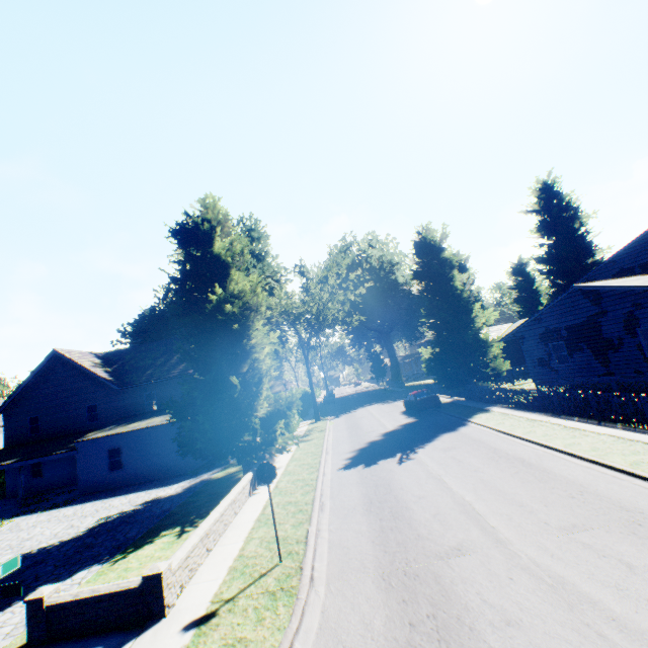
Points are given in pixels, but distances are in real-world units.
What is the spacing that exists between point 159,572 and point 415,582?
17.1 feet

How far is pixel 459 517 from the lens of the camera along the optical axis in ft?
27.5

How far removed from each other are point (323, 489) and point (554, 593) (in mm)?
8619

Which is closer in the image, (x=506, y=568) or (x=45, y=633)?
(x=506, y=568)

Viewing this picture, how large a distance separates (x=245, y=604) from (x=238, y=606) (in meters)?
0.14

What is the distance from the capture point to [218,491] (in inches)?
609

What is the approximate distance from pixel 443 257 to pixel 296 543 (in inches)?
988

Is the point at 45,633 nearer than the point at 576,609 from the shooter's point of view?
No

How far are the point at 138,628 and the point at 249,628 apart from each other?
99.4 inches

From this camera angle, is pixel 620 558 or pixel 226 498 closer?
pixel 620 558

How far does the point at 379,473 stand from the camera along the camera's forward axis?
1328 centimetres

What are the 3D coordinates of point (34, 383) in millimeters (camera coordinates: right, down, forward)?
(-24856, 5093, 27859)

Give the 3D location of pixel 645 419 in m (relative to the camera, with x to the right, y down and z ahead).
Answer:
(11.87, 3.53, 11.96)

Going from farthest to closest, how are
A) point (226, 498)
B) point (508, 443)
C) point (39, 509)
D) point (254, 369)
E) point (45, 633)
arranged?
point (39, 509) → point (254, 369) → point (508, 443) → point (226, 498) → point (45, 633)

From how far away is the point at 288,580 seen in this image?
277 inches

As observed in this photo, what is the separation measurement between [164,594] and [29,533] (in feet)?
45.5

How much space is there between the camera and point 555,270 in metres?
42.9

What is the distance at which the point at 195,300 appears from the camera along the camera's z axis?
16.2 metres

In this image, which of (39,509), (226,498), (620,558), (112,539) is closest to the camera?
(620,558)

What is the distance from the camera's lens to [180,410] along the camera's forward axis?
1564cm

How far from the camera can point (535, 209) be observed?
150 feet

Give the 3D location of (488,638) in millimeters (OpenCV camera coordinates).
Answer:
(2406, 4598, 4738)

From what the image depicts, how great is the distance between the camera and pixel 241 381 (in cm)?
1593
